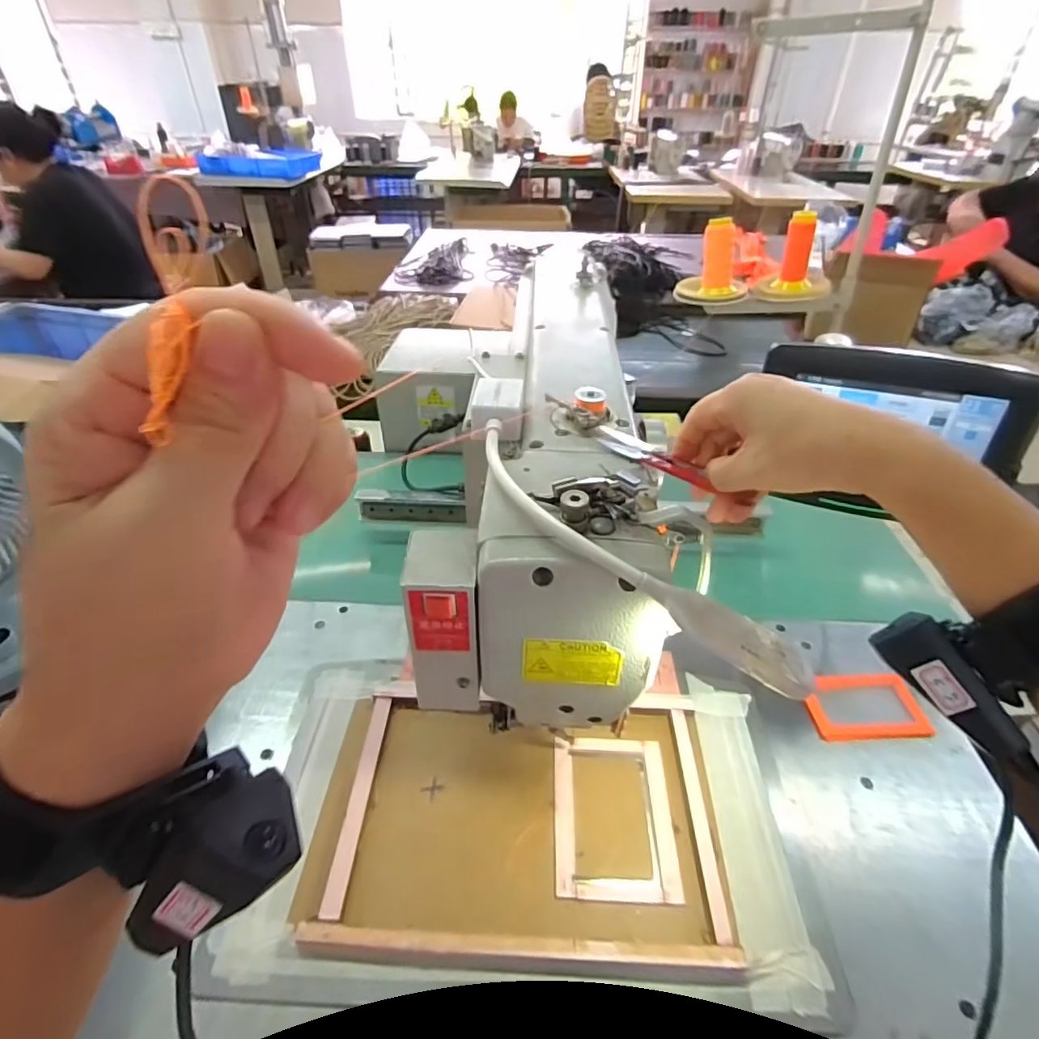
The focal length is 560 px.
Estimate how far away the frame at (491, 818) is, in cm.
45.0
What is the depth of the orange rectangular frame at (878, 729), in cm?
52.2
